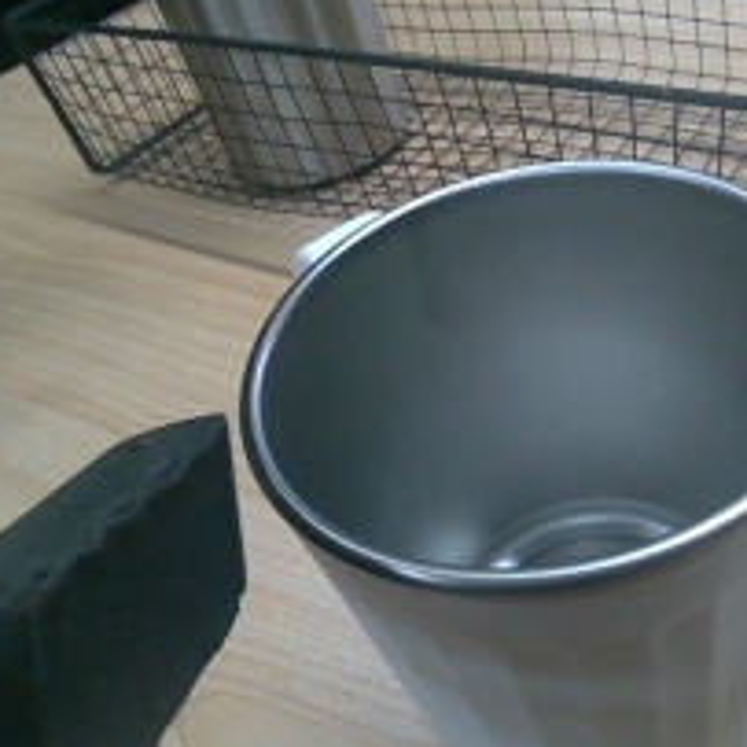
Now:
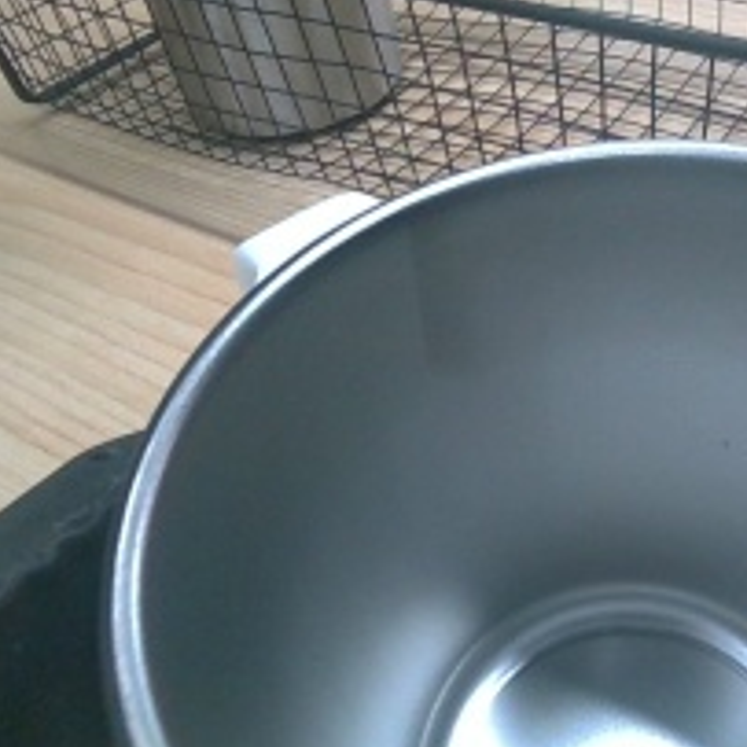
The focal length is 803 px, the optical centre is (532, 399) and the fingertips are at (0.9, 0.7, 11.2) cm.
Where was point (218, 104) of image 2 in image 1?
[258, 162]
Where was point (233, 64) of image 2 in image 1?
[269, 129]
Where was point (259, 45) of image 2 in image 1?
[289, 113]
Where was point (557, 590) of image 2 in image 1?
[536, 509]
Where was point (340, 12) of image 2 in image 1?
[352, 83]
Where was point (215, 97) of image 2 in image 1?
[255, 157]
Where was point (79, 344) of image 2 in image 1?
[158, 361]
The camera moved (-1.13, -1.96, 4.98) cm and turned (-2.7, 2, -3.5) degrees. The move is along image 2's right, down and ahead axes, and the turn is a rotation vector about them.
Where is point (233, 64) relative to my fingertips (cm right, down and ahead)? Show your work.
Match in image 1: (269, 129)
Lens distortion: small
Without the rotation = (269, 129) rotated by (2.7, -2, 3.5) degrees = (251, 66)
Parallax in x = 251 - 233 = 18 px
Pixels from centre = 251 - 532 = -281 px
Depth = (focal length * move right - pixels from centre * move ahead) / parallax = (803 * (-1.13) - (-281) * 4.98) / 18 = (-907.39 - (-1399.38)) / 18 = 491.99 / 18 = 27.3 cm
Right of the camera ~ -10.3 cm
Down from the camera ~ -11.6 cm
From the fingertips = (right, down, depth) - fingertips = (-10.3, -11.6, 27.3) - (0.9, 0.7, 11.2) = (-11.2, -12.3, 16.1) cm
Between the fingers? no
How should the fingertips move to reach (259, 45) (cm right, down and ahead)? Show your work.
Match in image 1: (289, 113)
Lens distortion: small
Without the rotation = (289, 113) rotated by (2.7, -2, 3.5) degrees = (273, 50)
Parallax in x = 273 - 259 = 14 px
Pixels from centre = 273 - 532 = -259 px
Depth = (focal length * move right - pixels from centre * move ahead) / parallax = (803 * (-1.13) - (-259) * 4.98) / 14 = (-907.39 - (-1289.82)) / 14 = 382.43 / 14 = 27.3 cm
Right of the camera = (x - centre x) * depth / focal length = (259 - 532) * 27.3 / 803 = -9.3 cm
Down from the camera = (y - centre y) * depth / focal length = (45 - 399) * 27.3 / 803 = -12.0 cm
From the fingertips = (right, down, depth) - fingertips = (-9.3, -12.0, 27.3) - (0.9, 0.7, 11.2) = (-10.2, -12.7, 16.1) cm
Between the fingers? no
